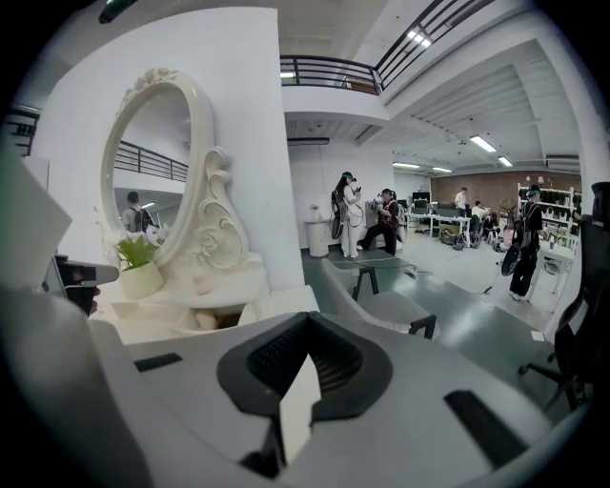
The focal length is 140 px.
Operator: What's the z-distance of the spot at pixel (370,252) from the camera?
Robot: Somewhere near 288.8cm.
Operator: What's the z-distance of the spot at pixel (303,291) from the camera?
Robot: Somewhere near 42.0cm.
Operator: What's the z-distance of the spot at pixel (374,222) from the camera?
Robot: Somewhere near 325.5cm.
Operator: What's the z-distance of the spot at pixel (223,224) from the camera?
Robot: Somewhere near 33.1cm.
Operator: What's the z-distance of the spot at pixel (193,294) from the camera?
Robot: Somewhere near 25.8cm.
